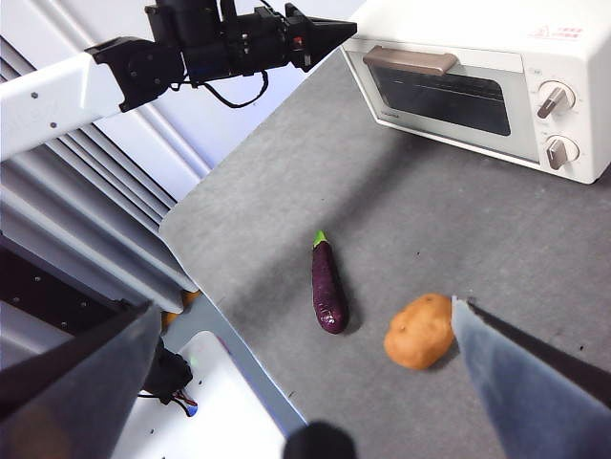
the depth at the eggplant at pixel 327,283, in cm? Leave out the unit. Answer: 58.0
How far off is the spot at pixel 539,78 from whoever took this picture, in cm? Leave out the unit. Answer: 42.6
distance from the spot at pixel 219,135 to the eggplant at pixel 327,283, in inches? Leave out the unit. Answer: 46.2
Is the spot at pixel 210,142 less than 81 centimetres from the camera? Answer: no
